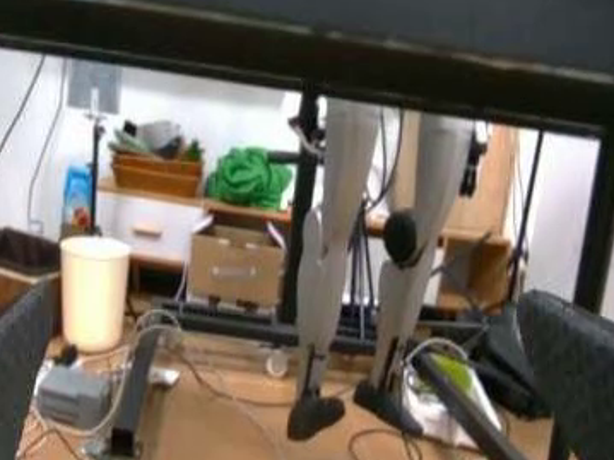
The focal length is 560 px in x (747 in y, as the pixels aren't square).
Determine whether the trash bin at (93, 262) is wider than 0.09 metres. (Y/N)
Y.
